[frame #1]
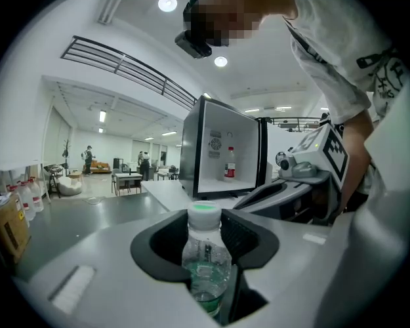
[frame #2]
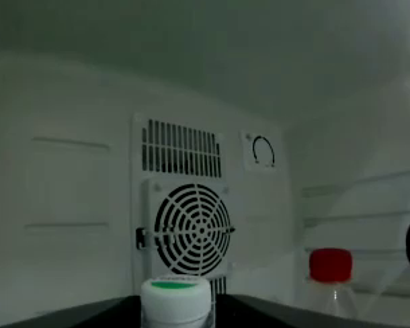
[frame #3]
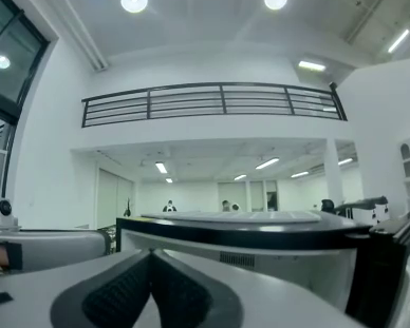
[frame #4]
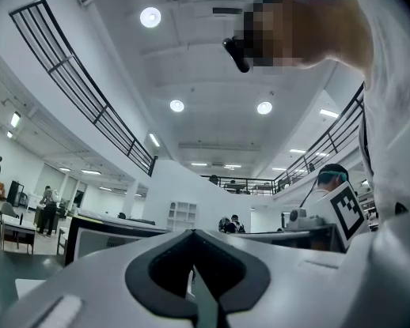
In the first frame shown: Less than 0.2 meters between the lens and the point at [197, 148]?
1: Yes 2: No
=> 2
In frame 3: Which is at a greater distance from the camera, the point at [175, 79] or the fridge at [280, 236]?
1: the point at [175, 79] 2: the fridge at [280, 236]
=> 1
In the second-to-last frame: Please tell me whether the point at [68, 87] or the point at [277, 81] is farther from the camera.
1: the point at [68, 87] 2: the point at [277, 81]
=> 2
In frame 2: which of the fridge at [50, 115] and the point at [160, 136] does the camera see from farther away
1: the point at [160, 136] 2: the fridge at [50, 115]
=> 1
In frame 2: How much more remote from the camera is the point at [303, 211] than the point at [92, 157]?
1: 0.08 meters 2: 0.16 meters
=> 1
